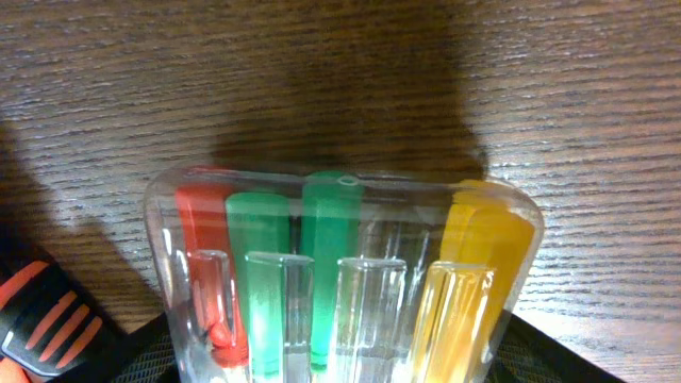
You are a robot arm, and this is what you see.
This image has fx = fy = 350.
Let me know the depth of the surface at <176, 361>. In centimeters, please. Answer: 7 cm
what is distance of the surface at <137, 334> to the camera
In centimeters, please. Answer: 7 cm
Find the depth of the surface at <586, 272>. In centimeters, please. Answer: 9 cm
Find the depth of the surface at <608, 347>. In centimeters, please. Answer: 10 cm
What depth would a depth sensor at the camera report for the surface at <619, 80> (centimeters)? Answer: 7 cm
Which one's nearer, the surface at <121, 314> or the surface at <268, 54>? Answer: The surface at <268, 54>
